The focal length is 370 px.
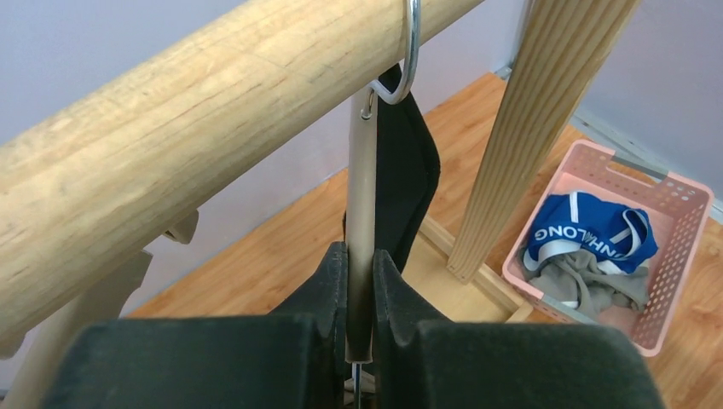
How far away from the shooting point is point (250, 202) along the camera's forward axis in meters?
0.66

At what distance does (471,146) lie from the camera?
74.5 centimetres

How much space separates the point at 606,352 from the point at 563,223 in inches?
22.72

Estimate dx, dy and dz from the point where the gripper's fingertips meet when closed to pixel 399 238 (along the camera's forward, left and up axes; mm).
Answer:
(72, -19, 1)

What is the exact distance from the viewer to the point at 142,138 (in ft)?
0.20

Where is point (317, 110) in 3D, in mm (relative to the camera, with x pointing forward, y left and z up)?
(79, 11, 21)

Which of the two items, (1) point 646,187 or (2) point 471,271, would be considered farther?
(1) point 646,187

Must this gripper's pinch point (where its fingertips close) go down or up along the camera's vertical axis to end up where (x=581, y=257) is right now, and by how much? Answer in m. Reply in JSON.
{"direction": "down", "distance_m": 0.057}

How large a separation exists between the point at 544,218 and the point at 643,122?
0.36 metres

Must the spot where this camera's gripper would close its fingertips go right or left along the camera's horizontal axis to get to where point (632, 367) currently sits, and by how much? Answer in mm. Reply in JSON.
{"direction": "right", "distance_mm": 24}

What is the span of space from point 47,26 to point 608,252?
0.73 metres

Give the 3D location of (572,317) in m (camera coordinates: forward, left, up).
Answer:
(0.485, -0.272, -0.145)

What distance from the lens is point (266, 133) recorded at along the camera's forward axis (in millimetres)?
73

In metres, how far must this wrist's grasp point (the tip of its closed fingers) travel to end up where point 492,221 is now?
0.28

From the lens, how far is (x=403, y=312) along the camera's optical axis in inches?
3.22

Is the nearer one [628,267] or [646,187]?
[628,267]

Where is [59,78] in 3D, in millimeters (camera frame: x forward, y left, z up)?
(360, 306, 128)

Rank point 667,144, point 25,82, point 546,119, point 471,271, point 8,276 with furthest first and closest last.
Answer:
point 667,144, point 471,271, point 25,82, point 546,119, point 8,276

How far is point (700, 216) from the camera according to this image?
538 millimetres

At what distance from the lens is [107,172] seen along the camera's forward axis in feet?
0.20

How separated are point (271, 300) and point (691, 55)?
31.43 inches

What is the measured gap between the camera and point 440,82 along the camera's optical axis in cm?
76.1

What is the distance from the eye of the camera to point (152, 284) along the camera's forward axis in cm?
64.6

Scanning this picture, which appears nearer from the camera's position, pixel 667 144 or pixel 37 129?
pixel 37 129

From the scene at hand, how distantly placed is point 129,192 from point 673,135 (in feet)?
2.88

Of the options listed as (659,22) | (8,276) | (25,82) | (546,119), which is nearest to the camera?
(8,276)

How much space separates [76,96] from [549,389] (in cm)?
49.0
